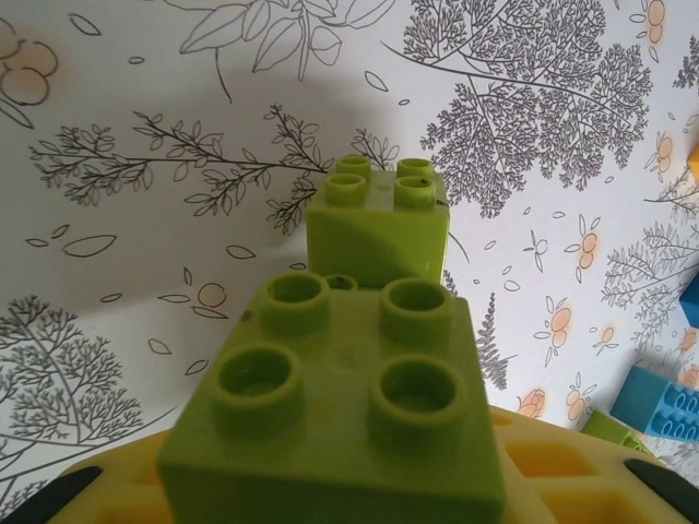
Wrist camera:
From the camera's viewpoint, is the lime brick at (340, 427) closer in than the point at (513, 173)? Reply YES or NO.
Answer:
YES
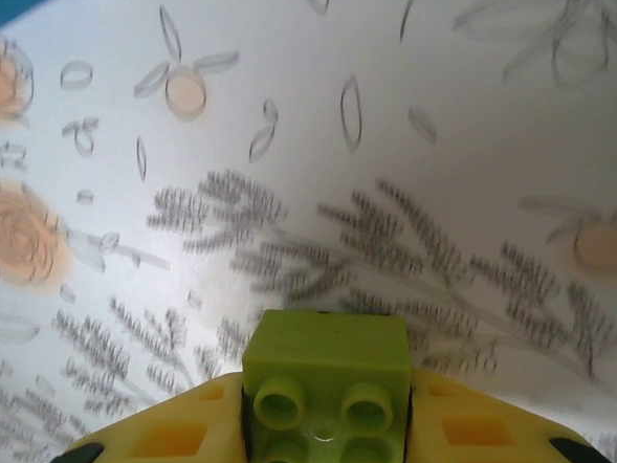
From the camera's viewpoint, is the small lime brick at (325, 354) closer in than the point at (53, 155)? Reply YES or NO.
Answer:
YES
